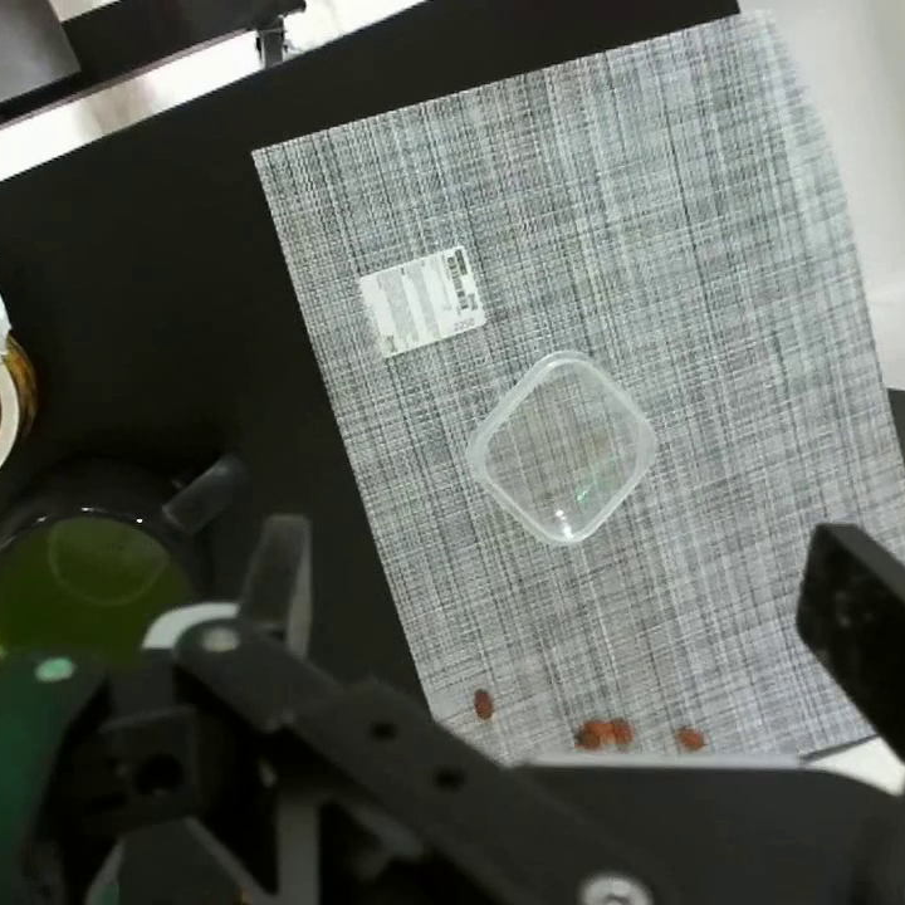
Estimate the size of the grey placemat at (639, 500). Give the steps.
Actual span ≈ 41.9 cm
Edges: (521, 77), (706, 738)
Apparent span = √((706 − 521)² + (738 − 77)²) = 686 px
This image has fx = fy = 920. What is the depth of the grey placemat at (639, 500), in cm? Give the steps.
Depth = focal length × actual span / apparent span = 920 × 41.9 / 686 = 56.2 cm
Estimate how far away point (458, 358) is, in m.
0.516
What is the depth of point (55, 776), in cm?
9.2
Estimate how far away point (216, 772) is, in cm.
11.8
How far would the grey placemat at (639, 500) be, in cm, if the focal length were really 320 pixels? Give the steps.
Depth = focal length × actual span / apparent span = 320 × 41.9 / 686 = 19.5 cm
